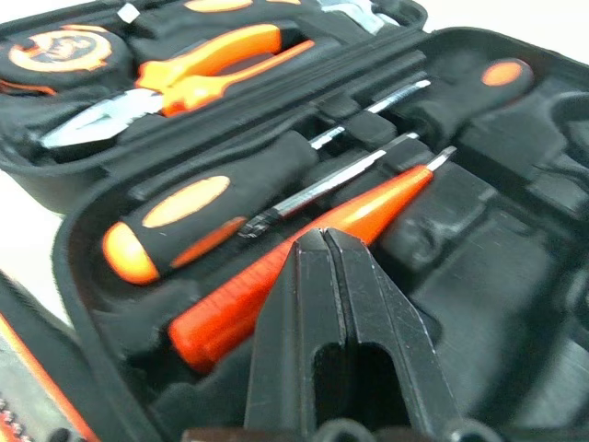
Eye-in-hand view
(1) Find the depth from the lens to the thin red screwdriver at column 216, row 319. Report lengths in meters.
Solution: 0.091 meters
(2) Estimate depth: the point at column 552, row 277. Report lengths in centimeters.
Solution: 12.0 centimeters
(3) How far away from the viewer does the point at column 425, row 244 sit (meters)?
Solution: 0.113 meters
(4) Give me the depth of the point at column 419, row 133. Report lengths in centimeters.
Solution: 15.3 centimeters
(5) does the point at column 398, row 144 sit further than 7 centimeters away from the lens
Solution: yep
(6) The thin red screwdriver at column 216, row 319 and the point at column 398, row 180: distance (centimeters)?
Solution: 7.8 centimeters
